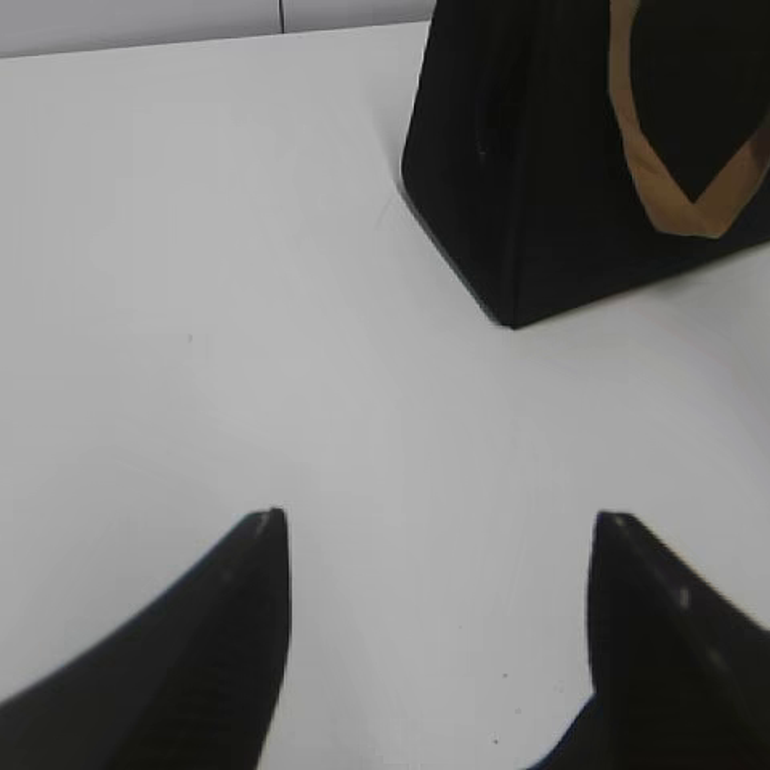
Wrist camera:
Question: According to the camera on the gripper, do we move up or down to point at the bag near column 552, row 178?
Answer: Up

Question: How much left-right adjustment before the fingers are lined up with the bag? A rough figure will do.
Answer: 0.06 m to the right

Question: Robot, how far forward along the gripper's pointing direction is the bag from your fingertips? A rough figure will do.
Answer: Approximately 0.32 m

